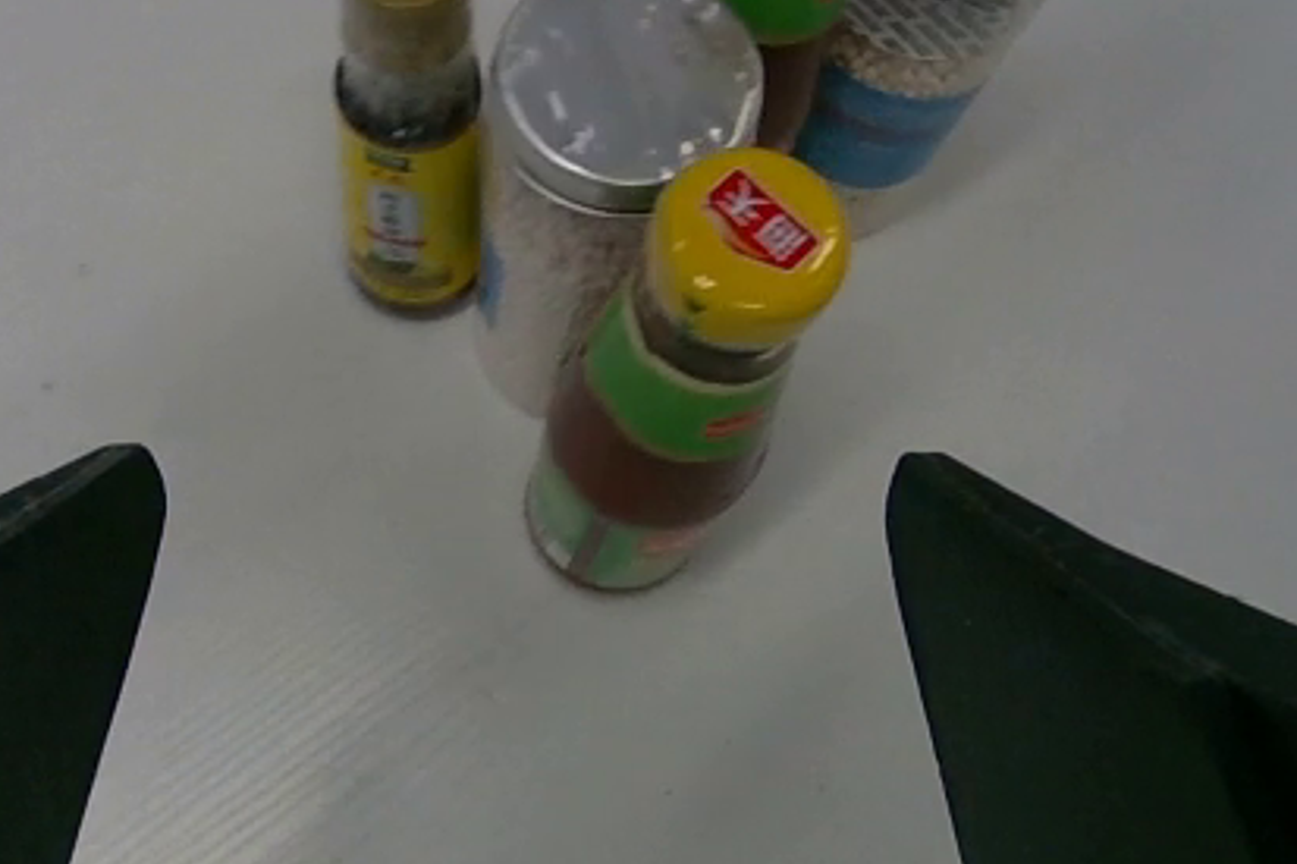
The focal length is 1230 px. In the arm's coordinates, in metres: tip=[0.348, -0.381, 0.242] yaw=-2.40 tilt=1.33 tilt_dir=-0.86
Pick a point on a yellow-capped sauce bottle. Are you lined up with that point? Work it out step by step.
Yellow-capped sauce bottle: at (683, 384)
Where the gripper would land if lowered vertically: (453, 729)
Error right in the picture: about 0.034 m
Error up in the picture: about 0.040 m
Picture right, in the arm's axes = (cos(yaw), sin(yaw)) = (cos(-2.40), sin(-2.40)) = (-0.737, -0.675)
Picture up, in the arm's axes = (-sin(yaw), cos(yaw)) = (0.675, -0.737)
Move = error right * picture right + error up * picture up = 0.034 * (-0.737, -0.675) + 0.040 * (0.675, -0.737) = (0.002, -0.052) m
Target = tip + move = (0.348, -0.381) + (0.002, -0.052) = (0.350, -0.433) m
Distance to move = sqrt(0.002^2 + (-0.052)^2) = 0.052 m
Lined up (within 0.02 m)? 0.052 >= 0.02, so no
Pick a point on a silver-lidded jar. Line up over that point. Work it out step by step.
Silver-lidded jar: at (604, 174)
Where the gripper would land if lowered vertically: (453, 729)
Error right in the picture: about 0.020 m
Error up in the picture: about 0.087 m
Picture right, in the arm's axes = (cos(yaw), sin(yaw)) = (cos(-2.40), sin(-2.40)) = (-0.737, -0.675)
Picture up, in the arm's axes = (-sin(yaw), cos(yaw)) = (0.675, -0.737)
Move = error right * picture right + error up * picture up = 0.020 * (-0.737, -0.675) + 0.087 * (0.675, -0.737) = (0.044, -0.078) m
Target = tip + move = (0.348, -0.381) + (0.044, -0.078) = (0.392, -0.459) m
Distance to move = sqrt(0.044^2 + (-0.078)^2) = 0.090 m
Lined up before the move (within 0.02 m)? 0.090 >= 0.02, so no
